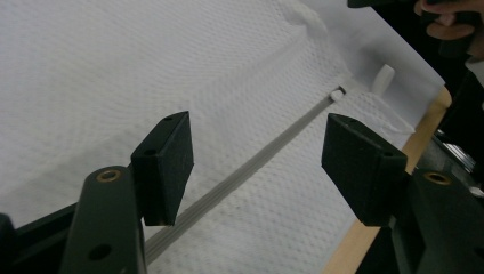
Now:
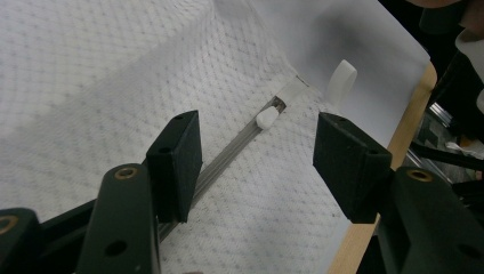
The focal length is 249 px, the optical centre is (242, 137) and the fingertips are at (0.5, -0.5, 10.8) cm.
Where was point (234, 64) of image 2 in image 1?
[314, 64]
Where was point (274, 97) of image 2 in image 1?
[339, 86]
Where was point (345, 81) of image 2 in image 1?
[386, 78]
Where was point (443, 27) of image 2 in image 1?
[457, 53]
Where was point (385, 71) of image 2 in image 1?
[409, 86]
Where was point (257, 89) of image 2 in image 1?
[328, 80]
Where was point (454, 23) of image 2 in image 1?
[463, 50]
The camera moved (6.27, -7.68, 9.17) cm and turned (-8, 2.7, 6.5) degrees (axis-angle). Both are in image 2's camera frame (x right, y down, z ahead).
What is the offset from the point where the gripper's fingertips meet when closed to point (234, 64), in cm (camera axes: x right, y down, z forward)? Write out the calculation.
Same point in image 1: (314, 64)
Lens distortion: small
Corrected for the turn = (314, 64) rotated by (8, -2.7, -6.5) degrees = (294, 18)
Shift in x = 294 − 234 = 60 px
Pixels from centre = 294 − 242 = 52 px
Depth = (focal length × move right − pixels from centre × move ahead) / shift = (249 × 6.27 − 52 × 9.17) / 60 = (1561.23 − 476.84) / 60 = 1084.39 / 60 = 18.1 cm
Right of the camera = (x − centre x) × depth / focal length = (234 − 242) × 18.1 / 249 = -0.6 cm
Down from the camera = (y − centre y) × depth / focal length = (64 − 137) × 18.1 / 249 = -5.3 cm
From the fingertips = (right, down, depth) − fingertips = (-0.6, -5.3, 18.1) − (0.5, -0.5, 10.8) = (-1.1, -4.8, 7.3) cm
Would closing now pinch that exact spot? no
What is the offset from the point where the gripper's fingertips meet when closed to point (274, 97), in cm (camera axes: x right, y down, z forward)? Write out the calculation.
Same point in image 1: (339, 86)
Lens distortion: small
Corrected for the turn = (339, 86) rotated by (8, -2.7, -6.5) degrees = (321, 39)
Shift in y = 39 − 97 = -58 px
Pixels from centre = 39 − 137 = -98 px
Depth = (focal length × move down − pixels from centre × move ahead) / shift = (249 × (-7.68) − (-98) × 9.17) / (-58) = (-1912.32 − (-898.66)) / (-58) = -1013.66 / (-58) = 17.5 cm
Right of the camera = (x − centre x) × depth / focal length = (274 − 242) × 17.5 / 249 = 2.2 cm
Down from the camera = (y − centre y) × depth / focal length = (97 − 137) × 17.5 / 249 = -2.8 cm
From the fingertips = (right, down, depth) − fingertips = (2.2, -2.8, 17.5) − (0.5, -0.5, 10.8) = (1.7, -2.3, 6.7) cm
Would closing now pinch that exact spot? no
